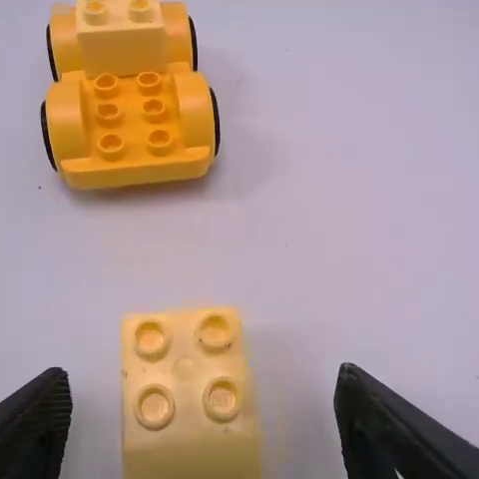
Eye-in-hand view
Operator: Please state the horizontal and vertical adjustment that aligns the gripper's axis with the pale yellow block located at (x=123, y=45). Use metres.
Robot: Left by 0.029 m / up by 0.076 m
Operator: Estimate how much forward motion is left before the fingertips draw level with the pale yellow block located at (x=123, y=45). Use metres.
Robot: Around 0.090 m
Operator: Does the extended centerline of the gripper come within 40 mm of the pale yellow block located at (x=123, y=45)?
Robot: No
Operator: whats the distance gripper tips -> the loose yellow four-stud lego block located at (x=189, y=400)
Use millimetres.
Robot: Around 6 mm
